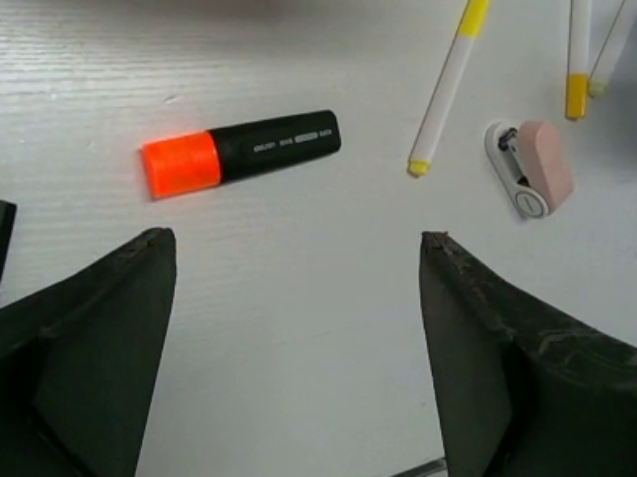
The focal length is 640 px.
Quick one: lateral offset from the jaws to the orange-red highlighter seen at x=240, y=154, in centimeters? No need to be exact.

3 centimeters to the left.

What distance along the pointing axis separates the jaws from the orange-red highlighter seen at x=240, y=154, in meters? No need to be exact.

About 0.12 meters.

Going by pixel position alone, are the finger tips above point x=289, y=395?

Yes.

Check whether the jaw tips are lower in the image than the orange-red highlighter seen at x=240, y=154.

Yes.

